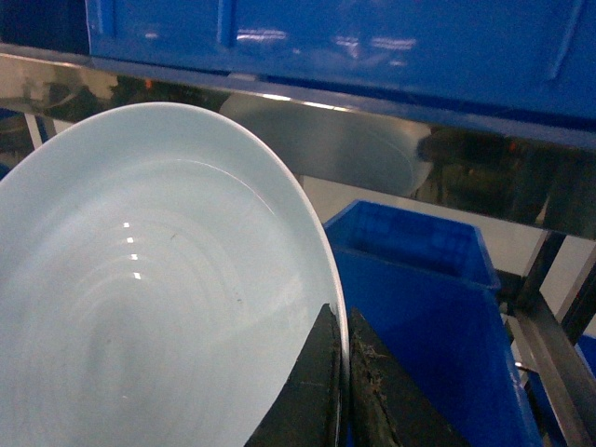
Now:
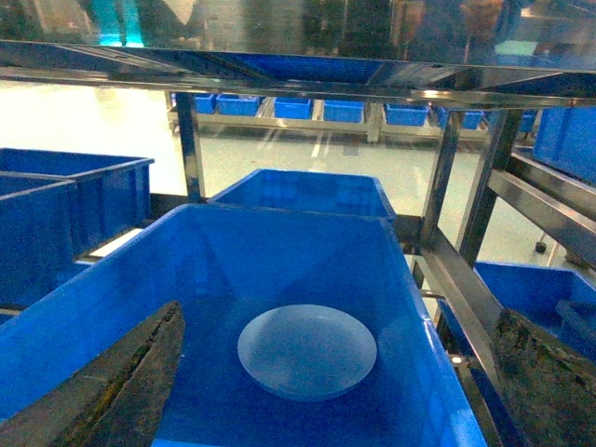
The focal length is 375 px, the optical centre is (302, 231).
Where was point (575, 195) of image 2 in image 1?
out of view
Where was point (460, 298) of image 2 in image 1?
[556, 379]
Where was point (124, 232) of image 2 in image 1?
hidden
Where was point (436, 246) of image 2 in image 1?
[534, 311]
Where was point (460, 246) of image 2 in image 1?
[563, 318]
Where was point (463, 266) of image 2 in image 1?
[563, 341]
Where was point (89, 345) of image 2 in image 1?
hidden
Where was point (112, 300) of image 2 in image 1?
hidden
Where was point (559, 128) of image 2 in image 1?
out of view
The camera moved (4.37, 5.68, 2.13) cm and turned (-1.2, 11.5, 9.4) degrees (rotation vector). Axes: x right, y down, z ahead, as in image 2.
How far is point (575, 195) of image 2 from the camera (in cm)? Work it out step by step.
Same point in image 1: out of view, so can't triangulate
Depth by eye ≈ 63.5 cm
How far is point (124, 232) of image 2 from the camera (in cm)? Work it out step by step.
Same point in image 1: hidden, so can't triangulate
Depth by eye ≈ 101.9 cm
